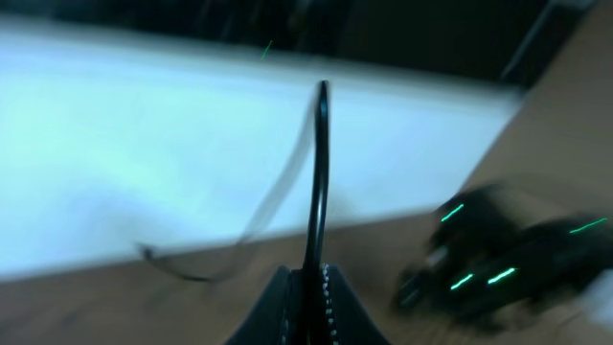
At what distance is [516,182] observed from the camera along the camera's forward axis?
82.6 centimetres

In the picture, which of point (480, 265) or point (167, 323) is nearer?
point (480, 265)

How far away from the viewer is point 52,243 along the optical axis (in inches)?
18.72

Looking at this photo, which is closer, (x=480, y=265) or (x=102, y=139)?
(x=480, y=265)

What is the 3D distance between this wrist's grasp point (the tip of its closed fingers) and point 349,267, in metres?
0.661

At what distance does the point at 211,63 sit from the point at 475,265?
1.379 ft

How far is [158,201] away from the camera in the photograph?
51.2 centimetres

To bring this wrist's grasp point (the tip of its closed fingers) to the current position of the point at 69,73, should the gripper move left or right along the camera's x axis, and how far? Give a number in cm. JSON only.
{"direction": "left", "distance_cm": 27.9}

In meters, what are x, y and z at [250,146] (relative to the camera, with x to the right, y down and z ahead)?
(-0.099, -0.046, 0.527)

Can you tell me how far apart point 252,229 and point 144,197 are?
23.1cm

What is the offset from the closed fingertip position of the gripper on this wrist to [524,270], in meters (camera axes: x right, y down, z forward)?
(0.202, 0.057, 0.192)

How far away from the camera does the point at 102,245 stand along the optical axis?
519 mm

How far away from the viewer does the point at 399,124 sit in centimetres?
66.2

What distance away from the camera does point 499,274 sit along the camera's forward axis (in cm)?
30.5

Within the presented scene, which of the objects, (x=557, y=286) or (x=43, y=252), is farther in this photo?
(x=43, y=252)

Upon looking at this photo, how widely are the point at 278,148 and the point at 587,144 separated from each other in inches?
27.87

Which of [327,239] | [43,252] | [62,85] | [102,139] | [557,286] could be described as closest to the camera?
[557,286]

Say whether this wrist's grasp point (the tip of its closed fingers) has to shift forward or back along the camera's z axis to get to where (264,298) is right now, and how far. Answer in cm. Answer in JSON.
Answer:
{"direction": "back", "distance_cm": 2.5}

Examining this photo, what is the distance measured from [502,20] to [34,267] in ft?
3.214

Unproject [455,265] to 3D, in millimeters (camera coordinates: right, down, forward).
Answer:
(172, 109, 364)

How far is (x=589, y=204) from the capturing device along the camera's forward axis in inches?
27.64

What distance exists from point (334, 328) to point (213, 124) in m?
0.453

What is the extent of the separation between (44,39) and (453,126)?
76.5 cm

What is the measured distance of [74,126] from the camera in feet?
1.286

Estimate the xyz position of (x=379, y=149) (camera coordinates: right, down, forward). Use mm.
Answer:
(155, -53, 683)

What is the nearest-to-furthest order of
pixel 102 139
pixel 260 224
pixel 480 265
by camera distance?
pixel 480 265 → pixel 102 139 → pixel 260 224

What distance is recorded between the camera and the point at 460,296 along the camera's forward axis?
1.171ft
